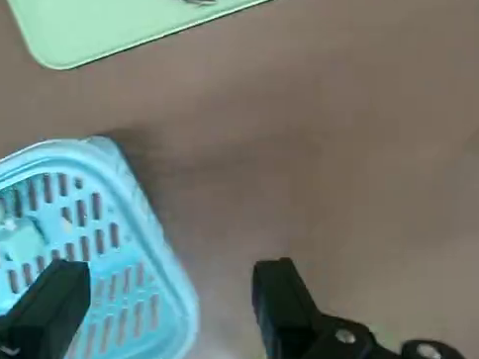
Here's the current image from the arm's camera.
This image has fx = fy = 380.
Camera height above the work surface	46.5 cm
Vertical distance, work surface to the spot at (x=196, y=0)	0.0 cm
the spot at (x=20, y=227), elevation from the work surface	2.5 cm
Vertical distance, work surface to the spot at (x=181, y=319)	17.7 cm
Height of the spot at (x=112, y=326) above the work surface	11.0 cm
